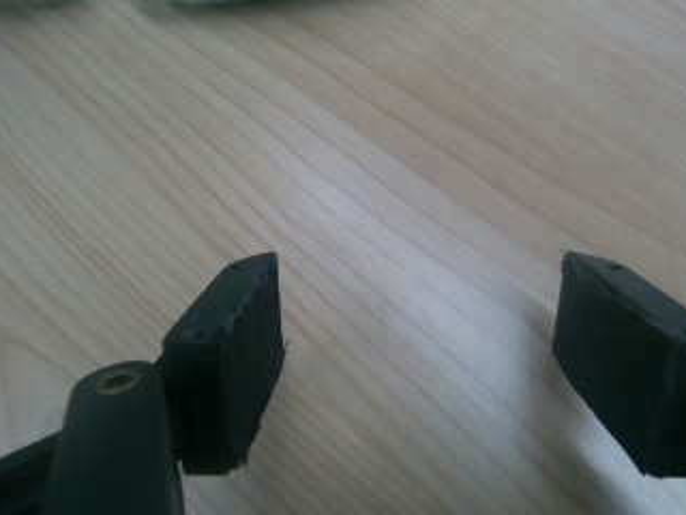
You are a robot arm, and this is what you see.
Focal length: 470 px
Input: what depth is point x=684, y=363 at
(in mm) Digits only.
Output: 60
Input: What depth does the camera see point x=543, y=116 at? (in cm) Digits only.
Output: 13.5
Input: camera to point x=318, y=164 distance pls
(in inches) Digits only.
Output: 5.5
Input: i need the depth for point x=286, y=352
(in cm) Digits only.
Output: 11.6
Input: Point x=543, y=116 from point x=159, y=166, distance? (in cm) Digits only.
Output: 11.8
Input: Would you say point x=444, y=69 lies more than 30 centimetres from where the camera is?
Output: Nope.
